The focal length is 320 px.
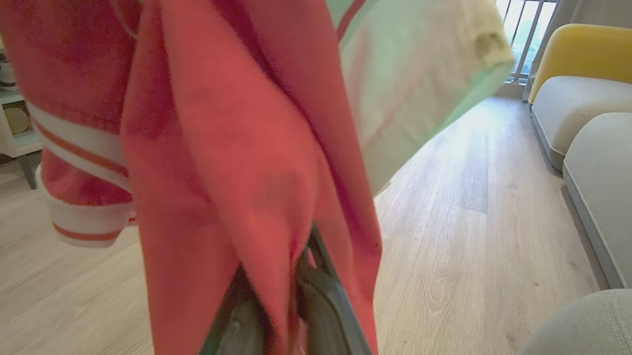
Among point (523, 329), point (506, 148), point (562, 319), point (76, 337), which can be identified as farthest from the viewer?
point (506, 148)

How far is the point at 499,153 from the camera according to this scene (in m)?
1.812

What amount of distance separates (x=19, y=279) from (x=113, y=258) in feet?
0.729

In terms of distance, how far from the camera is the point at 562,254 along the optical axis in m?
1.045

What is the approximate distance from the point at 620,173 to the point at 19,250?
1.711m

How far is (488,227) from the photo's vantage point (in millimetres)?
1147

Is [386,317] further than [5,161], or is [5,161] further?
[5,161]

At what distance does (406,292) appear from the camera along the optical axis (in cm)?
84.0

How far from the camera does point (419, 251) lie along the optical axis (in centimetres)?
99.7

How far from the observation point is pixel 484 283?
897mm

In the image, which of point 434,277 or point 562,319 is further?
point 434,277

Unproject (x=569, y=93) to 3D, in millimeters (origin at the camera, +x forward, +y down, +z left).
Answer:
(1736, -425, -1269)

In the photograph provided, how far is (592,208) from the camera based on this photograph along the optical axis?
1.062 m

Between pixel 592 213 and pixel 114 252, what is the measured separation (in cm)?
140.9

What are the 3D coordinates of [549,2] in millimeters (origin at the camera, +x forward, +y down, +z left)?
(3008, -1548, -2053)

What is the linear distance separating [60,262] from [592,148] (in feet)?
5.711

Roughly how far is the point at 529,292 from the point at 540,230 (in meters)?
0.364

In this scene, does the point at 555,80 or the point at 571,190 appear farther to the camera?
the point at 555,80

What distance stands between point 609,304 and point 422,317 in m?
0.421

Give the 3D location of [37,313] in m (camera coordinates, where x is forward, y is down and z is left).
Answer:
(0.664, 0.307, 0.625)

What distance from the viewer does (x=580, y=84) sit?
6.016ft

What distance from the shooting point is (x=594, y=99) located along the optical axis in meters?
1.506

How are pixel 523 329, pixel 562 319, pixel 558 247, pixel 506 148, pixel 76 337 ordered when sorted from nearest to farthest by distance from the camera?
pixel 562 319 < pixel 76 337 < pixel 523 329 < pixel 558 247 < pixel 506 148
